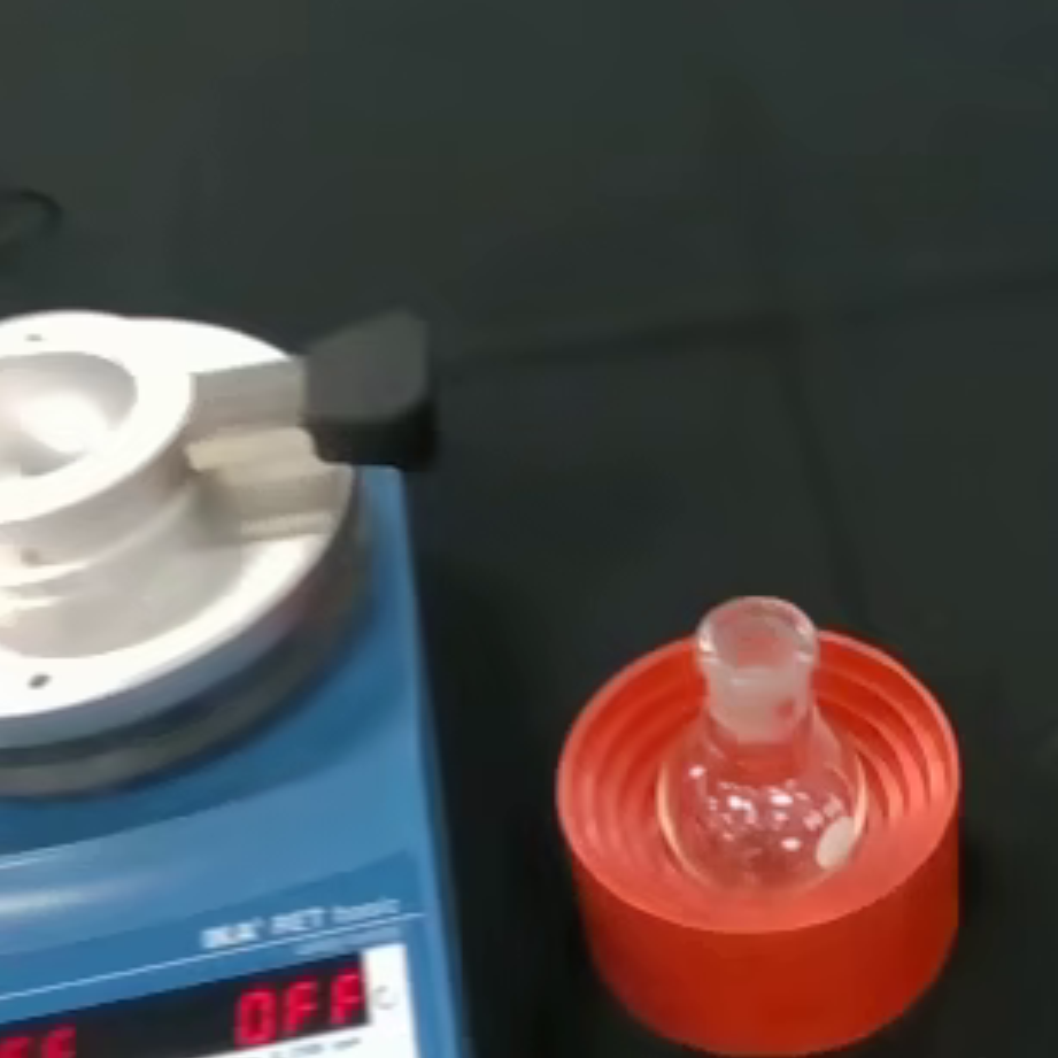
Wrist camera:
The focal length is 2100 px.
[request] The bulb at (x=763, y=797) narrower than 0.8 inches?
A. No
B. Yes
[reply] A
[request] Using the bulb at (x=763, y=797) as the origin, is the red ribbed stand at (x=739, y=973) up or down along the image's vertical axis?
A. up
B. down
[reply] B
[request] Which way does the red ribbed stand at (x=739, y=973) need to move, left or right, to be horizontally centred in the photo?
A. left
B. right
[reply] A
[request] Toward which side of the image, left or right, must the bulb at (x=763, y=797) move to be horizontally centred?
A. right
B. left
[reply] B
